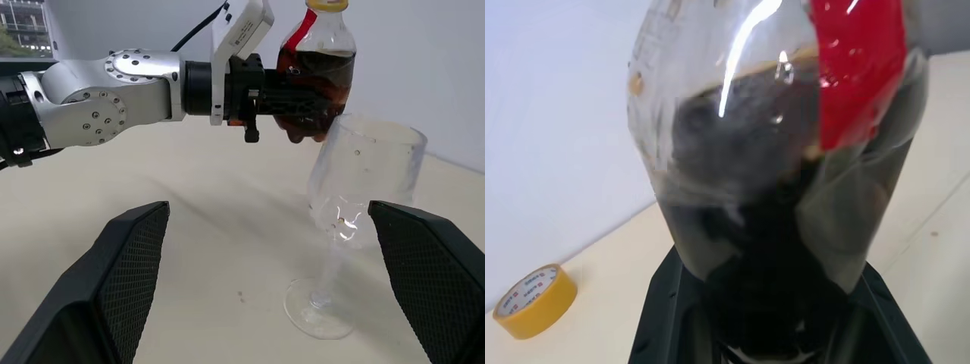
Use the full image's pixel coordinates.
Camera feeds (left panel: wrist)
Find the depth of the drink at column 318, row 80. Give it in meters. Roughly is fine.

0.27 meters

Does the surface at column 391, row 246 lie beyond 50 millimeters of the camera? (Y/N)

Y

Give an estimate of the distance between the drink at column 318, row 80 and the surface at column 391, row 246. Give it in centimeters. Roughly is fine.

21 centimeters

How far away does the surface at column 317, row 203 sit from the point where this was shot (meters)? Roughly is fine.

0.23 meters

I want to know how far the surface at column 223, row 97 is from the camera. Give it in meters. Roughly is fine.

0.26 meters

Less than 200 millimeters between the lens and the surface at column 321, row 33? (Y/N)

N

